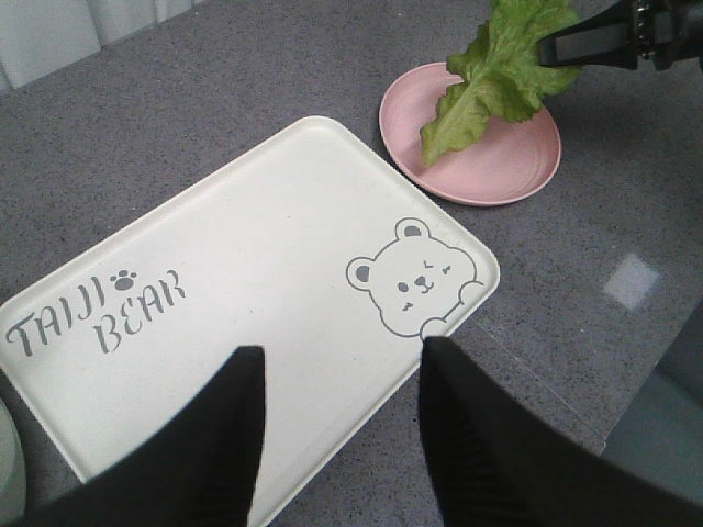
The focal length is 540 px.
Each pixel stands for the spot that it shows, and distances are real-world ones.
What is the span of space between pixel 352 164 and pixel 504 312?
209mm

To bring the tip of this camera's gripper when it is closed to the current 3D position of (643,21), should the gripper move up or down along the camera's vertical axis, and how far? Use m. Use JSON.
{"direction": "up", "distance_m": 0.191}

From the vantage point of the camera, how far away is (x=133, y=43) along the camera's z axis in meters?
0.631

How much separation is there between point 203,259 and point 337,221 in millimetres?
131

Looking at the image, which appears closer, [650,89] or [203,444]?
[203,444]

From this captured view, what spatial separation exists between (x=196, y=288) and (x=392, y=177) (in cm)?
22.2

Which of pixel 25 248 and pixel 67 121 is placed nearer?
pixel 25 248

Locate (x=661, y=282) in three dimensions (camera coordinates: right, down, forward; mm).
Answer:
(317, 41, 538)

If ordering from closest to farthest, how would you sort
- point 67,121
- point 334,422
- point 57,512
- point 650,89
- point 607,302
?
point 57,512, point 334,422, point 607,302, point 67,121, point 650,89

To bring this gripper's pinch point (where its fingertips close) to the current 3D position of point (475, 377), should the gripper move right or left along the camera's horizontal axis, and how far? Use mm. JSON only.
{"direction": "right", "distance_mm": 24}

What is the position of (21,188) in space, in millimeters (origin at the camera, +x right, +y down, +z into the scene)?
(-296, -49, 513)

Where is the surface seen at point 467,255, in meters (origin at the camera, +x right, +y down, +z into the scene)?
(0.124, 0.014, 0.523)

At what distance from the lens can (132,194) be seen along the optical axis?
52.2 cm

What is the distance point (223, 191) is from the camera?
526 millimetres

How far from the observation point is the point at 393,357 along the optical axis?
0.461 meters

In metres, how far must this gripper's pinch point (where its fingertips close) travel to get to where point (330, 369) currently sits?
0.337

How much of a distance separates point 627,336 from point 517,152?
21.9 cm

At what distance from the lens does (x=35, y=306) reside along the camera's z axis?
17.69 inches

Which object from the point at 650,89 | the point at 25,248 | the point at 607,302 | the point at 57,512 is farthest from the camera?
the point at 650,89

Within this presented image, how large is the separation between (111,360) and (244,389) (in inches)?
15.06

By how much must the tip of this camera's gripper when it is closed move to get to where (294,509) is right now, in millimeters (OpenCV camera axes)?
(-32, 166, 278)

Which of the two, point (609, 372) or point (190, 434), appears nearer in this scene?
point (190, 434)

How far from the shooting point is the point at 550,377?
474mm

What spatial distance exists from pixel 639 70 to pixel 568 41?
1.106 feet

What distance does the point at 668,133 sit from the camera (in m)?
0.650

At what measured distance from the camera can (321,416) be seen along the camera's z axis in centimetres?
42.9

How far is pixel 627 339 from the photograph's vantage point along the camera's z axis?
0.501 metres
